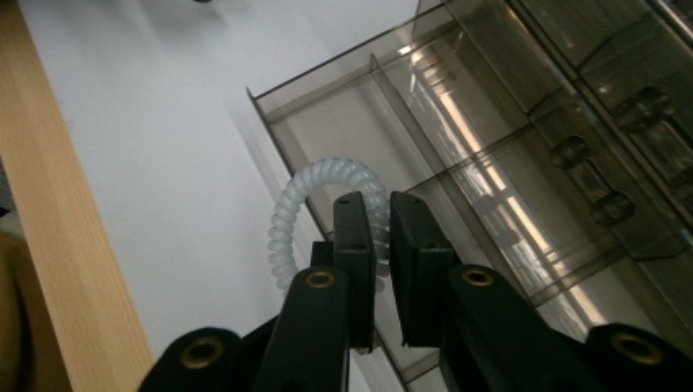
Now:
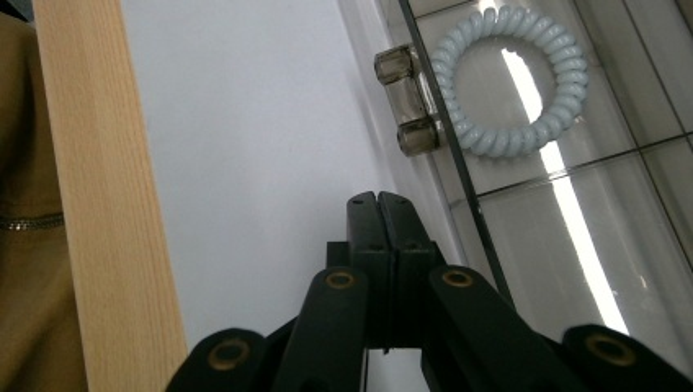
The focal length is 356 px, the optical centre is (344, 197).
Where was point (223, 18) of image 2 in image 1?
[200, 254]
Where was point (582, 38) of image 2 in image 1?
[463, 222]
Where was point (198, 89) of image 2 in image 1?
[191, 315]
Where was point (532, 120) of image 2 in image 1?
hidden
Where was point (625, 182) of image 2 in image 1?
hidden
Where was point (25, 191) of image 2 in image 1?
out of view
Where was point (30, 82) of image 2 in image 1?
[22, 296]
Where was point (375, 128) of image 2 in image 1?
hidden
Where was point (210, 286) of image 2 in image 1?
out of view
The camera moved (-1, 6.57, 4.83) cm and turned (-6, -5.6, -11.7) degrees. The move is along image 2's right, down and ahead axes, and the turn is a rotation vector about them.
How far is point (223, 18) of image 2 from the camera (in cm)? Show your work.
In image 1: (200, 254)
Lens distortion: small
Without the rotation = (200, 254) rotated by (6, 5.6, 11.7) degrees = (235, 190)
Shift in y = 190 - 18 = 172 px
Pixels from centre = 190 - 197 = -7 px
Depth = (focal length × move down - pixels from centre × move ahead) / shift = (356 × 6.57 - (-7) × 4.83) / 172 = (2338.92 - (-33.81)) / 172 = 2372.73 / 172 = 13.8 cm
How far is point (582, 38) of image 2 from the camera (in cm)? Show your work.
In image 1: (463, 222)
Lens distortion: small
Without the rotation = (463, 222) rotated by (6, 5.6, 11.7) degrees = (498, 213)
Shift in y = 213 - 38 = 175 px
Pixels from centre = 213 - 197 = 16 px
Depth = (focal length × move down - pixels from centre × move ahead) / shift = (356 × 6.57 - 16 × 4.83) / 175 = (2338.92 - 77.28) / 175 = 2261.64 / 175 = 12.9 cm
